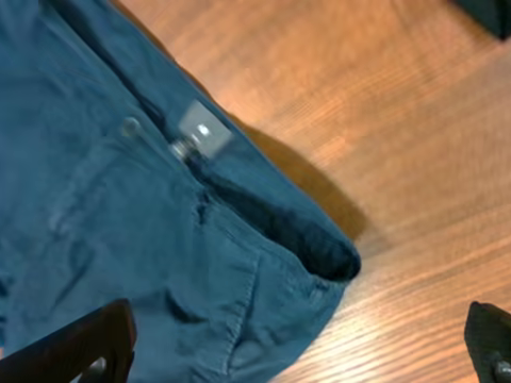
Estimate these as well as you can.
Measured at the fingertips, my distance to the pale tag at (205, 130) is 22.9 cm.
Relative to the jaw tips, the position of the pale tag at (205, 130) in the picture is higher.
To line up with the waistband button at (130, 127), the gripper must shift left.
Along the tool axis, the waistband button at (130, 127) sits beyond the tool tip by 22.9 cm.
